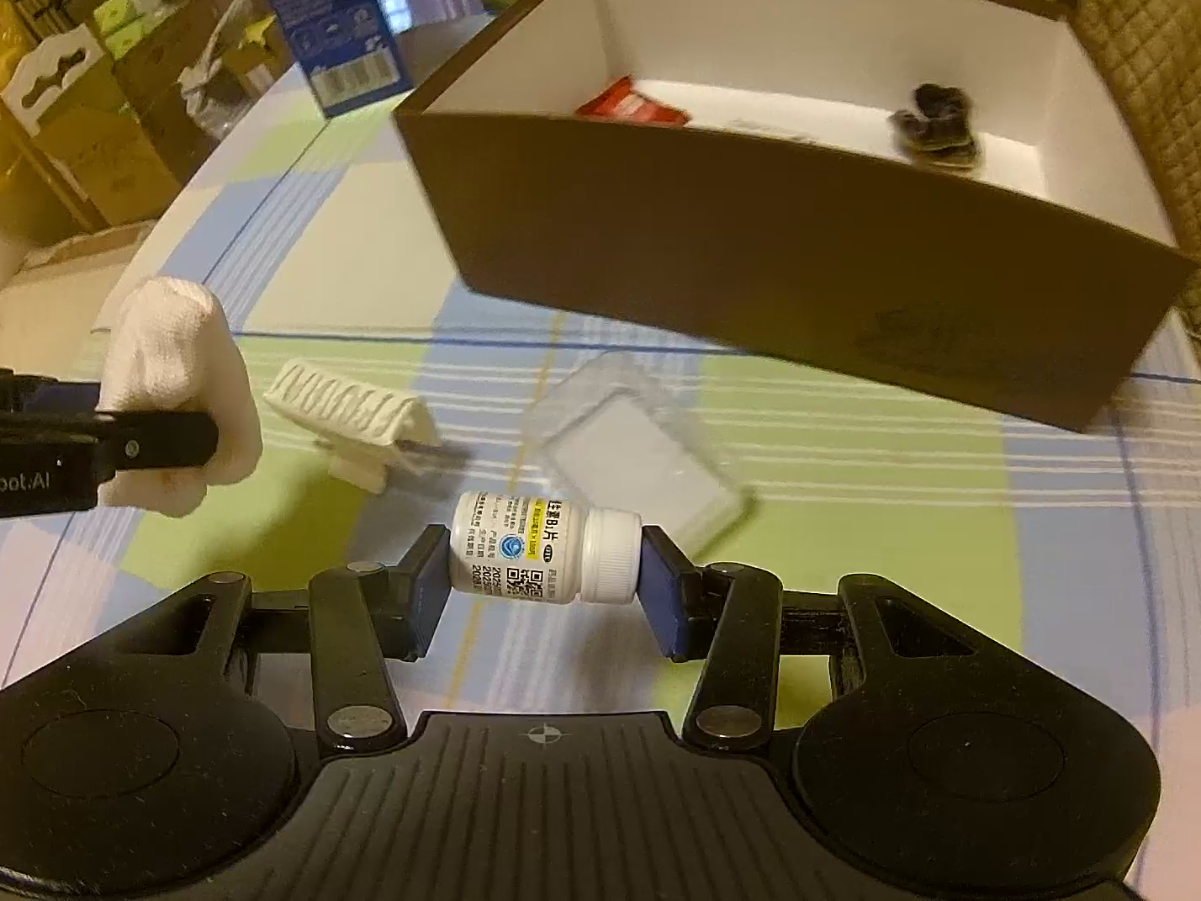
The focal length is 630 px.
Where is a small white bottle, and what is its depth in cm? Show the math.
Position in the image: (514, 545)
Opposite edges: (539, 601), (550, 498)
Size in pixels = sqrt((550 - 539)^2 + (601 - 498)^2) = 104 px
True size ≈ 2.3 cm
Distance from the camera = focal length * true size / size in pixels = 630 * 2.3 / 104 = 13.9 cm
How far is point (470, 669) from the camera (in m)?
0.227
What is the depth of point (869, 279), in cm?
21.7
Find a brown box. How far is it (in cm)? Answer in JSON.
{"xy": [776, 223], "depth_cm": 21.7}
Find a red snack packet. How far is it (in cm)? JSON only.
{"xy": [617, 101], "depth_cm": 39.1}
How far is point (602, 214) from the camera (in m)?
0.255
